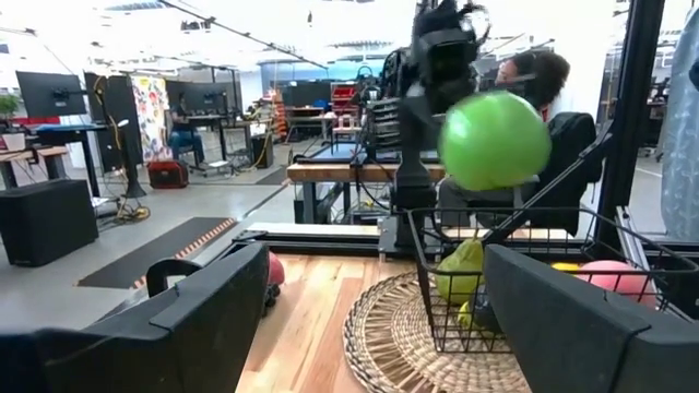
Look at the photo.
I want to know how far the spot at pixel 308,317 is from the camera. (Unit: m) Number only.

0.52

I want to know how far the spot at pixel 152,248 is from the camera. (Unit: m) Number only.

2.90

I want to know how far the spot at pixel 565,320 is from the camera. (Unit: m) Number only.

0.07

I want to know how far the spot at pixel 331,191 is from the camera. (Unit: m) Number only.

2.21

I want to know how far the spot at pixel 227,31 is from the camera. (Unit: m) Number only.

5.13

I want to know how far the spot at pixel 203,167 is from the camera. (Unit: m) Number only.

5.38

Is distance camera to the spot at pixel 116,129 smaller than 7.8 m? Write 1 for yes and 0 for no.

1

